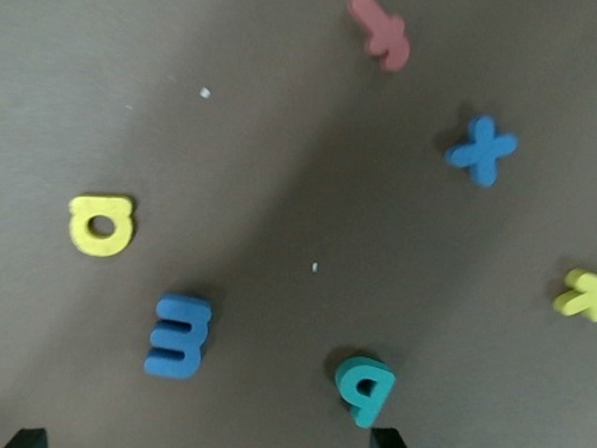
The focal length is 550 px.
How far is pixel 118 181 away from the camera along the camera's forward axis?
21.9 centimetres

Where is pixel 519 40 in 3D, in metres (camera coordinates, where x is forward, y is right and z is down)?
(0.243, 0.093, -0.079)

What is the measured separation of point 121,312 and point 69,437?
0.066 m

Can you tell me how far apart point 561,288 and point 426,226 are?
78 millimetres

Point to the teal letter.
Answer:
(365,386)

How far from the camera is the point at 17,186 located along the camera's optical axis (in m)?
0.211

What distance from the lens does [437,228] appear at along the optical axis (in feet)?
0.834

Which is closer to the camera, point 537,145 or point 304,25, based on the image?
point 304,25

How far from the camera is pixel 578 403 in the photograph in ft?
0.954

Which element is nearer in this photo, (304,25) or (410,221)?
(304,25)

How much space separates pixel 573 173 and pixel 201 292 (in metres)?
0.179

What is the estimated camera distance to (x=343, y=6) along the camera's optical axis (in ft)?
0.735

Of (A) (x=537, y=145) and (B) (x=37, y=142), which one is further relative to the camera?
(A) (x=537, y=145)

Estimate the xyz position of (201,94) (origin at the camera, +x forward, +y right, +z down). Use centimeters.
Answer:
(21.9, -4.0, -5.2)

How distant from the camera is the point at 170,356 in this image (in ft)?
0.780

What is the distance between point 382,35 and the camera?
226 millimetres

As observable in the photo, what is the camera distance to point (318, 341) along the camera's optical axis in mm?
254

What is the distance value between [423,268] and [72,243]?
0.157 m
